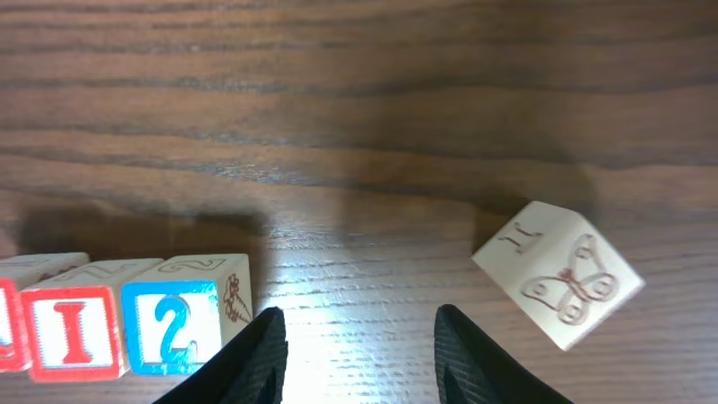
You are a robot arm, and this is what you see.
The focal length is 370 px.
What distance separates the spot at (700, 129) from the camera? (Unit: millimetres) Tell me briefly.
The spot at (700, 129) has a depth from the camera of 126 millimetres.
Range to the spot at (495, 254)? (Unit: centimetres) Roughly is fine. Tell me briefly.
Looking through the camera, the spot at (495, 254) is about 12 centimetres away.
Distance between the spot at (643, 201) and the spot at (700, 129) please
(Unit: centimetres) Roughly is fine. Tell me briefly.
The Euclidean distance from the spot at (643, 201) to the spot at (700, 129) measures 3 centimetres.
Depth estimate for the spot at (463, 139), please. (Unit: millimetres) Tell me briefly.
The z-distance from the camera to the spot at (463, 139) is 129 millimetres.
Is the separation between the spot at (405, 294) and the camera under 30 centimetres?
yes
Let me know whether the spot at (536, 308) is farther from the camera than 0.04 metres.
yes
